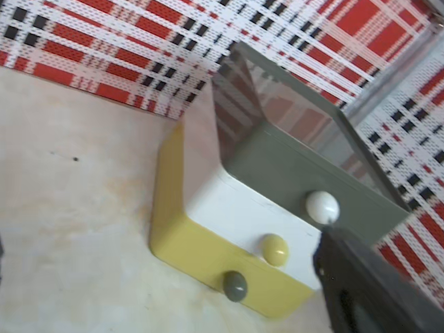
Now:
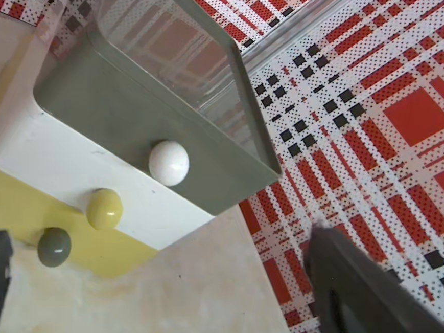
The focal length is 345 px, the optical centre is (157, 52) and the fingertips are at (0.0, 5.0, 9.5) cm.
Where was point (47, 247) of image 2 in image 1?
[231, 285]
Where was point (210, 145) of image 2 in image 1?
[349, 191]
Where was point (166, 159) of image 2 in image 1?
[321, 204]
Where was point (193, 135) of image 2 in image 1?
[333, 185]
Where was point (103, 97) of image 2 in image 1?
[270, 161]
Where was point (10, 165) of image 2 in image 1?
[205, 219]
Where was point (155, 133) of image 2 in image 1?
[306, 186]
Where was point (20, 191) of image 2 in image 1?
[210, 240]
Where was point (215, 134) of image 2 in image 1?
[353, 182]
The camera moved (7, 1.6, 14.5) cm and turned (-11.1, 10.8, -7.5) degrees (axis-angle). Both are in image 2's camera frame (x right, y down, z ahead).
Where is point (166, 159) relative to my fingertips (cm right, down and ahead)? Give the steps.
In image 1: (321, 204)
Lens distortion: small
Corrected for the turn = (321, 204) rotated by (11.1, -10.8, 7.5) degrees = (225, 136)
Shift in x = 225 − 166 = 59 px
Pixels from centre = 225 − 157 = 68 px
Depth = (focal length × move right − pixels from centre × move ahead) ÷ shift = (345 × 7 − 68 × 14.5) ÷ 59 = (2415 − 986) ÷ 59 = 1429 ÷ 59 = 24.2 cm
Right of the camera ≈ 0.6 cm
Down from the camera ≈ 7.0 cm
Offset = (right, down, depth) − fingertips = (0.6, 7.0, 24.2) − (0.0, 5.0, 9.5) = (0.6, 2.0, 14.7) cm
Would closing now pinch that exact spot? no
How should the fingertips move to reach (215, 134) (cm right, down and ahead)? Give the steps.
In image 1: (353, 182)
Lens distortion: small
Corrected for the turn = (353, 182) rotated by (11.1, -10.8, 7.5) degrees = (255, 120)
Shift in x = 255 − 215 = 40 px
Pixels from centre = 255 − 157 = 98 px
Depth = (focal length × move right − pixels from centre × move ahead) ÷ shift = (345 × 7 − 98 × 14.5) ÷ 40 = (2415 − 1421) ÷ 40 = 994 ÷ 40 = 24.9 cm
Right of the camera ≈ 4.2 cm
Down from the camera ≈ 5.6 cm
Offset = (right, down, depth) − fingertips = (4.2, 5.6, 24.9) − (0.0, 5.0, 9.5) = (4.2, 0.6, 15.4) cm
Would closing now pinch that exact spot? no
